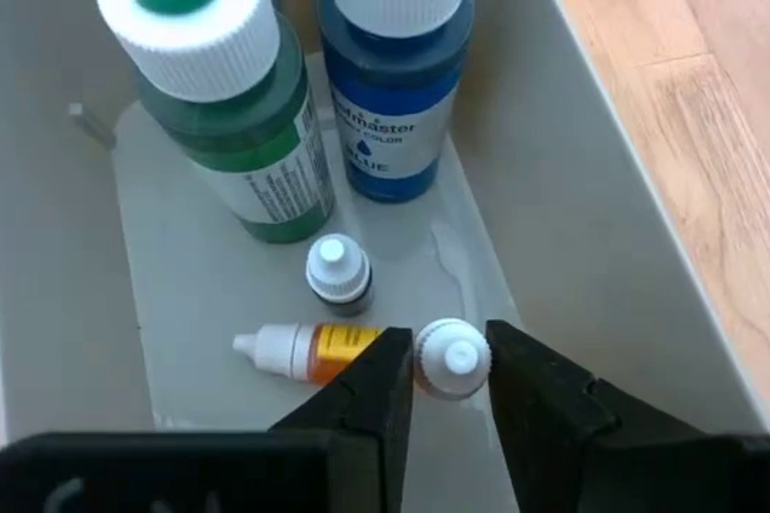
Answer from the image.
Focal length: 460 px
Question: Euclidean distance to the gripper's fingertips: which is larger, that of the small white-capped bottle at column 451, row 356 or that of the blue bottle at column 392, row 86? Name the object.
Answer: the blue bottle

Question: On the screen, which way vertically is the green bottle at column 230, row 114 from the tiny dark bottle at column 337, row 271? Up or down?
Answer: up

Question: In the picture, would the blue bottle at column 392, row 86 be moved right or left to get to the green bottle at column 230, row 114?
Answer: left

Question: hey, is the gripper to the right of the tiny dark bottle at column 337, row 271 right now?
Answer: yes

